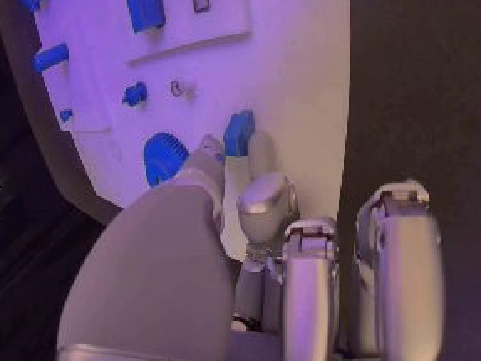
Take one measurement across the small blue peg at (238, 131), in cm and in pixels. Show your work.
True size ~ 2.4 cm
Opposite edges: (238, 113), (238, 156)
Size in pixels = 156 - 113 = 43 px
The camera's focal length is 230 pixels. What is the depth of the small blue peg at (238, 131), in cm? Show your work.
Depth = focal length * true size / size in pixels = 230 * 2.4 / 43 = 12.8 cm
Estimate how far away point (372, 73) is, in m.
0.096
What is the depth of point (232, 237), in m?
0.220
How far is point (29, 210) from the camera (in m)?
0.853
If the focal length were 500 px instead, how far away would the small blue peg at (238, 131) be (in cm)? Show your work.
Depth = focal length * true size / size in pixels = 500 * 2.4 / 43 = 27.9 cm
